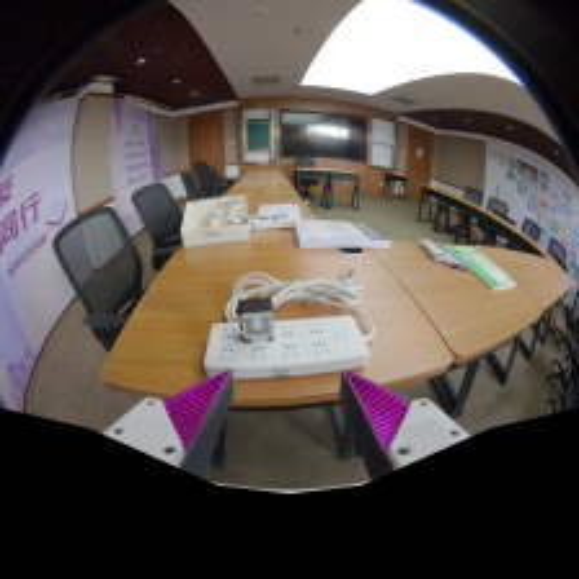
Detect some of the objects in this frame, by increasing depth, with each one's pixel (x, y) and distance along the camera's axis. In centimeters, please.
1. white power strip: [301, 345], 29.5 cm
2. white cardboard box: [210, 221], 67.9 cm
3. black mesh office chair: [156, 208], 123.6 cm
4. black mesh office chair: [187, 179], 170.3 cm
5. black mesh office chair: [208, 182], 235.4 cm
6. purple white banner: [133, 143], 240.8 cm
7. black mesh office chair: [463, 223], 276.3 cm
8. black mesh office chair: [306, 184], 429.7 cm
9. wooden door: [205, 130], 429.9 cm
10. black flat screen television: [303, 133], 458.0 cm
11. wooden door: [420, 140], 483.9 cm

